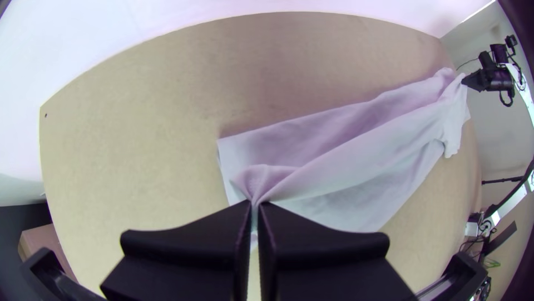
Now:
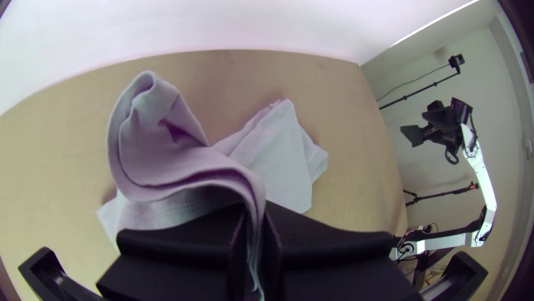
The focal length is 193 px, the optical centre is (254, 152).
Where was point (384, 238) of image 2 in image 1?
on the gripper
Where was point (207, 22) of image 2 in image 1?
out of view
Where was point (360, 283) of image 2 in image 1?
on the gripper
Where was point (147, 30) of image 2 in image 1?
out of view
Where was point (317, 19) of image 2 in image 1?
out of view
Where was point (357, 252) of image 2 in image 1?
on the gripper
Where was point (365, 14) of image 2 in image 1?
out of view
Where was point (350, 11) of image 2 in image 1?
out of view
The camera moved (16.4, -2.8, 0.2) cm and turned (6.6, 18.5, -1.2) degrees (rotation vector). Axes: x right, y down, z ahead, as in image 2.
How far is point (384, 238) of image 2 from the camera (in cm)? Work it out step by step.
In image 1: it moves with the camera, so can't triangulate
Depth ≈ 3.8 cm
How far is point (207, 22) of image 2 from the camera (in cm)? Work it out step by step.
In image 1: out of view, so can't triangulate
Depth ≈ 27.0 cm
